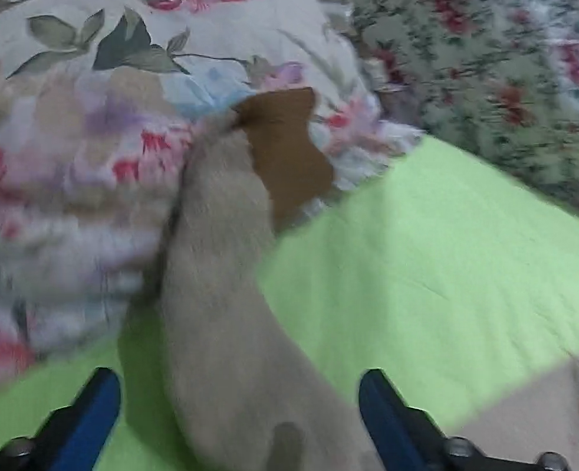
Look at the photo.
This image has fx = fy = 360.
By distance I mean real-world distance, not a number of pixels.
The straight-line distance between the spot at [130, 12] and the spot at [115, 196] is 108 millimetres.
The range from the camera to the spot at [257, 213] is 188 millimetres.
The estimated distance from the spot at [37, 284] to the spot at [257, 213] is 122 millimetres.
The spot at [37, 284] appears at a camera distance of 153 millimetres.
